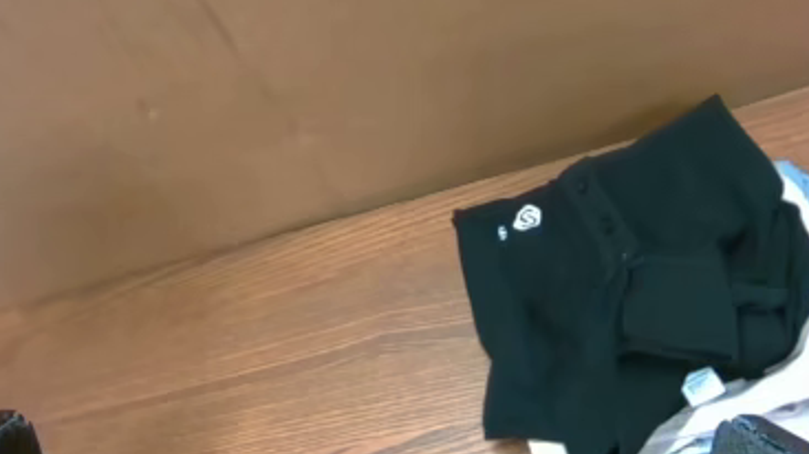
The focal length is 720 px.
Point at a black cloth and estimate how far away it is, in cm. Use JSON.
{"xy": [666, 278], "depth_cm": 46.9}
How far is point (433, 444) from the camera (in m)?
0.624
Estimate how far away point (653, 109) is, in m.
0.730
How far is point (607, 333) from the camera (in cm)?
49.0
